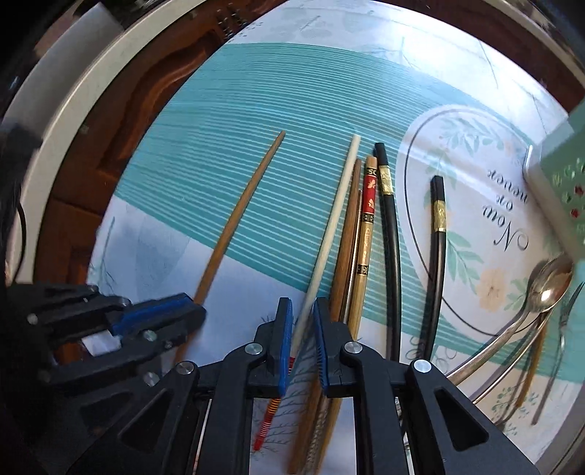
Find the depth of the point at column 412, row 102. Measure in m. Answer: Close to 0.141 metres.
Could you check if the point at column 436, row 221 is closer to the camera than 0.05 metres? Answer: no
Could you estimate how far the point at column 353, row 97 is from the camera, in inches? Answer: Around 5.8 inches.
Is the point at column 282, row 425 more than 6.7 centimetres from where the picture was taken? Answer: yes
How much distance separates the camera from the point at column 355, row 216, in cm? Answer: Its depth is about 12.9 centimetres.
